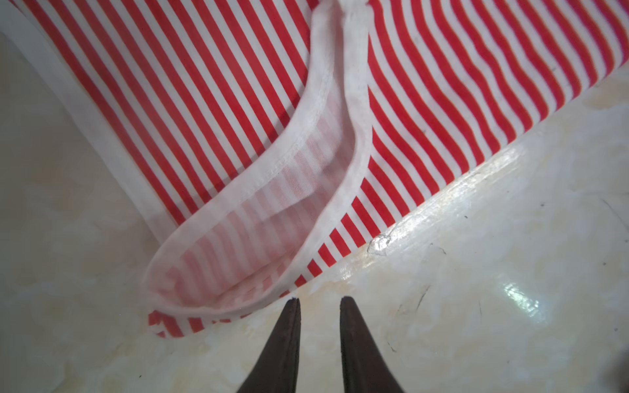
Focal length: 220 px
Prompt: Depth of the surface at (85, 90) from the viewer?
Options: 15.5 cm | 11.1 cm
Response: 11.1 cm

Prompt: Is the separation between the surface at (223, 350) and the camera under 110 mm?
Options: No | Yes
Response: No

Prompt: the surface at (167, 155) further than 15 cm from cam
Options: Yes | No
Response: No

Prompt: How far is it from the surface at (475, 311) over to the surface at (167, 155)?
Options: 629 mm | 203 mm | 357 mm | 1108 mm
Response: 203 mm

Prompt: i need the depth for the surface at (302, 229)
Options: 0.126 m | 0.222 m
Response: 0.126 m

